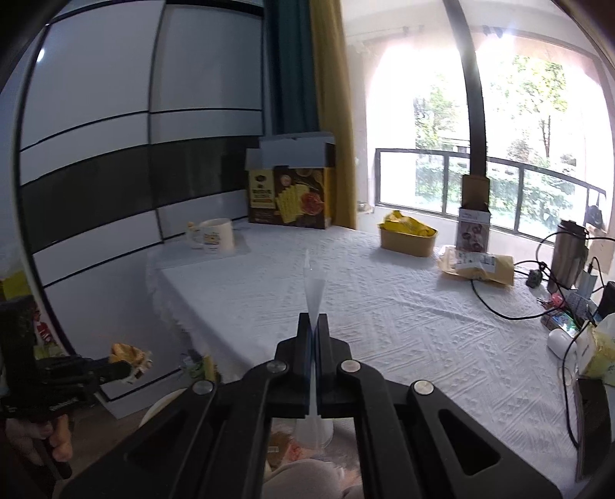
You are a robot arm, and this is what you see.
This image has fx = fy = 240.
> How far is point <349, 264> from where the picture was taken? Use mm. Roughly is fine.
about 543 mm
> Estimate depth: the mug at <211, 236>. Use mm. Roughly is fine.
about 612 mm
> Estimate the camera's range to the white-clothed table at <384, 315>. Use mm. Roughly is fine.
about 353 mm
> Calculate the distance from the brown cracker box at <290, 199> to point <393, 225>. Use mm. Roughly is fine.
about 380 mm
> If you stretched a string from the small carton at <474, 226> straight to the padded envelope at <479, 265>, how long would it be? Use mm. Roughly is fine.
about 124 mm
> What is the depth value of the brown cracker box at <290, 199>? Use mm. Roughly is fine.
about 819 mm
